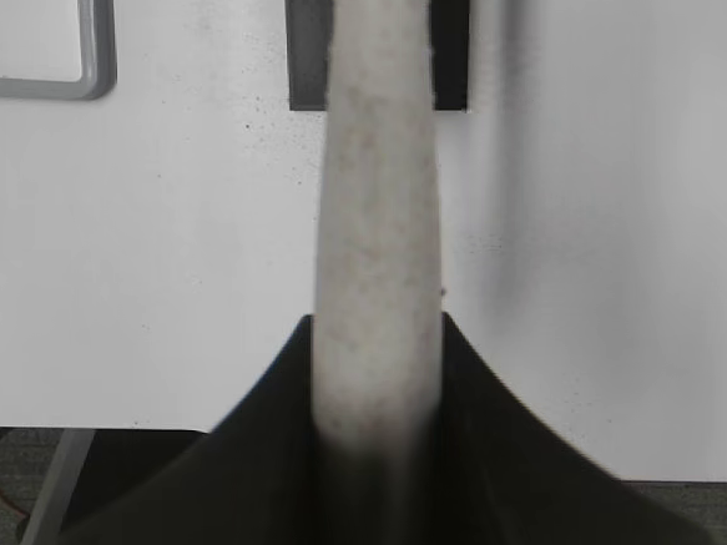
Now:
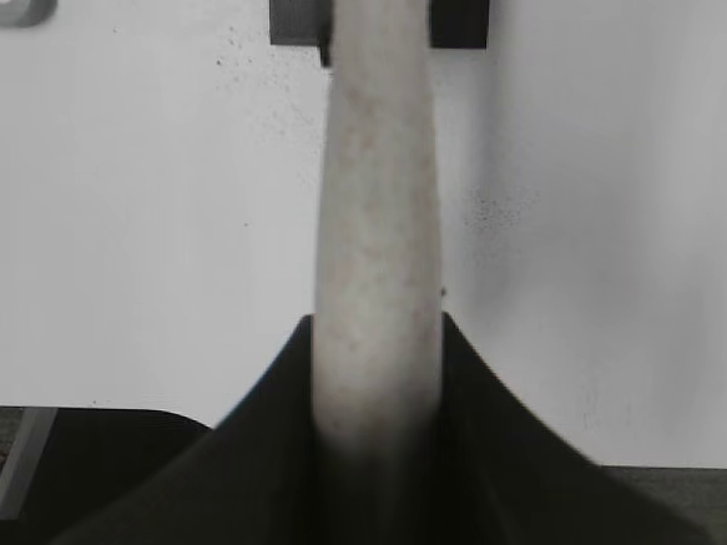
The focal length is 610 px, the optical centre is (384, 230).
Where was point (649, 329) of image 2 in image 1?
[625, 351]
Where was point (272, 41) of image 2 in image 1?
[291, 108]
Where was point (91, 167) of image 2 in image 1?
[139, 215]
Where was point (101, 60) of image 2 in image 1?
[150, 126]
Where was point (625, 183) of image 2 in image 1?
[594, 220]
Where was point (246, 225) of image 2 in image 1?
[268, 262]
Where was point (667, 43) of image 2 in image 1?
[621, 101]
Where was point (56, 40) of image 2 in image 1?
[114, 111]
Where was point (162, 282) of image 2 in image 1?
[196, 313]
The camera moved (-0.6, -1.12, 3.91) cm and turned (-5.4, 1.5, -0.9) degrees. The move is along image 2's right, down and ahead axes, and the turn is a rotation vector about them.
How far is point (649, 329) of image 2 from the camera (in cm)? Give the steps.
Match in image 1: (625, 351)
Lens distortion: small
With the camera's turn undone = (625, 351) rotated by (5.4, -1.5, 0.9) degrees = (602, 295)
Shift in x = 602 - 649 = -47 px
Pixels from centre = 602 - 384 = 218 px
Depth = (focal length * move right - pixels from centre * move ahead) / shift = (610 * (-0.6) - 218 * 3.91) / (-47) = (-366 - 852.38) / (-47) = -1218.38 / (-47) = 25.9 cm
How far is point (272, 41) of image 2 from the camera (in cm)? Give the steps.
Match in image 1: (291, 108)
Lens distortion: small
With the camera's turn undone = (291, 108) rotated by (5.4, -1.5, 0.9) degrees = (275, 45)
Shift in y = 45 - 41 = 4 px, too small to triangulate
Estimated depth: about 22.6 cm
